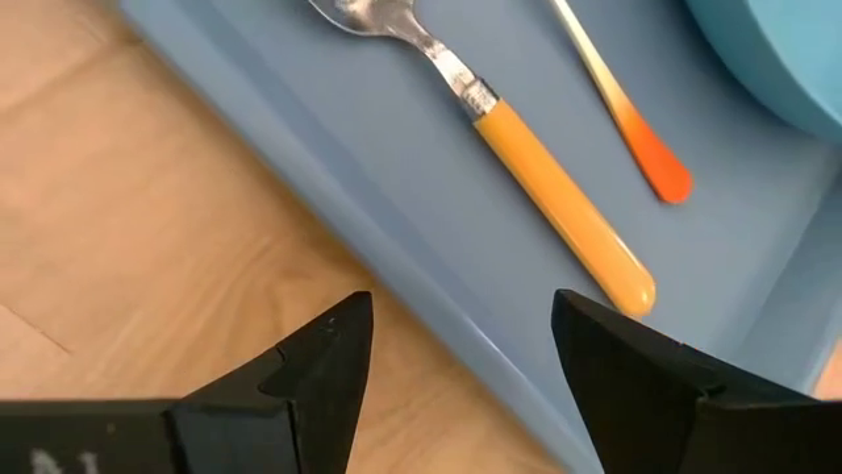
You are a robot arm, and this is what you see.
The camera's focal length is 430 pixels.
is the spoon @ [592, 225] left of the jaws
No.
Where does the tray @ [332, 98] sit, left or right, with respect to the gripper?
Left.
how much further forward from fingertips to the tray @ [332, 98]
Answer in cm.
3.9 cm.
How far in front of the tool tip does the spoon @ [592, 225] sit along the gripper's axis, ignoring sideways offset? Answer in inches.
1.8 in.
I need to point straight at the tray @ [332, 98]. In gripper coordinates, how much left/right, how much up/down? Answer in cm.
Left by 3.8 cm, up by 5.2 cm.
